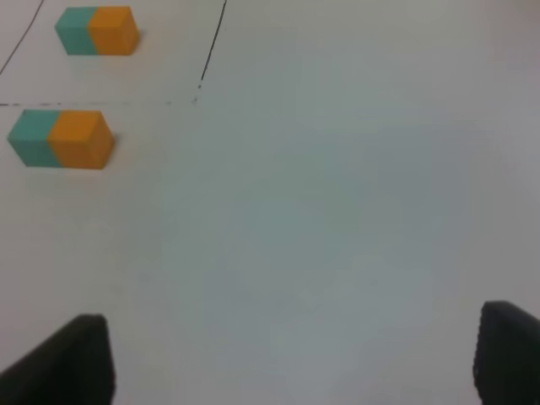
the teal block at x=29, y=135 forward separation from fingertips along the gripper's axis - 36.8 centimeters.
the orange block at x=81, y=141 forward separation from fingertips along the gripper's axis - 35.2 centimeters.
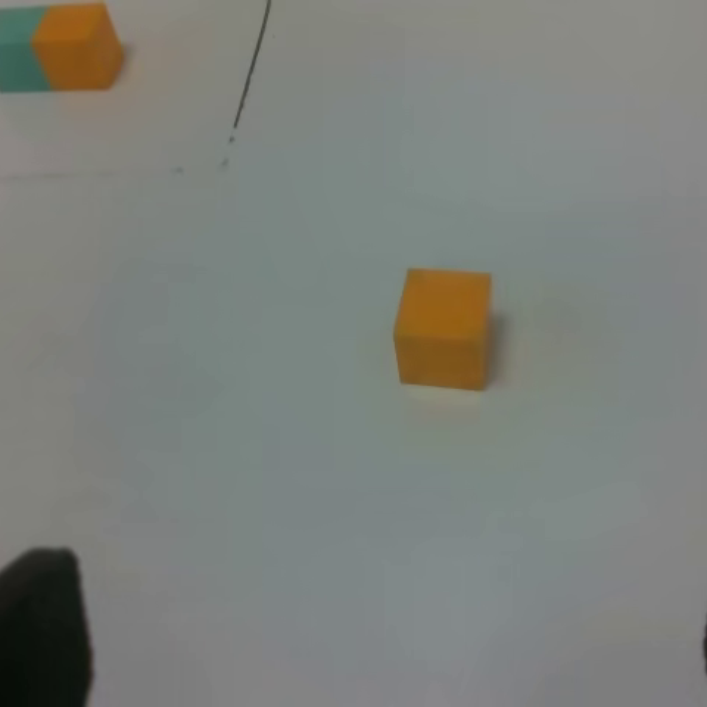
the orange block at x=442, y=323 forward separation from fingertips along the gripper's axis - 27.0 centimeters.
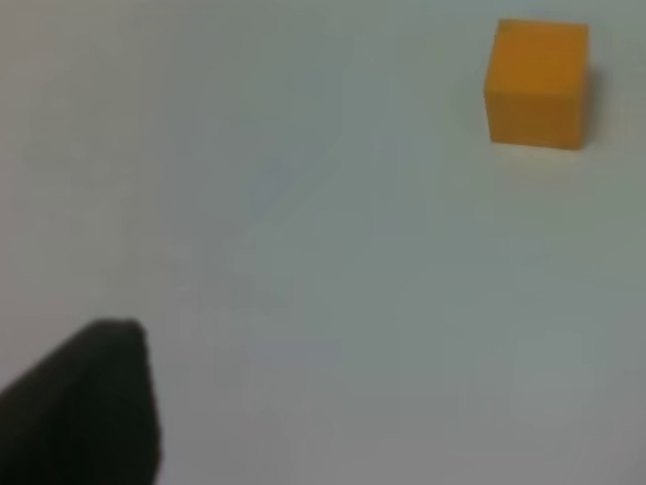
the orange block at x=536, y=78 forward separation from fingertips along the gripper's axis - 27.0 centimeters.
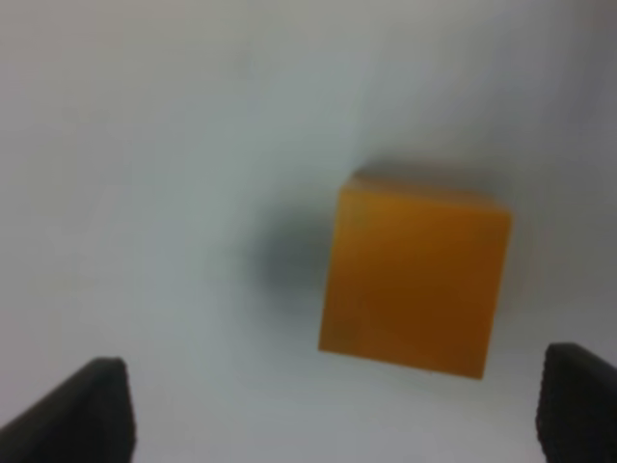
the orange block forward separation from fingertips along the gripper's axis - 2.0 centimeters.
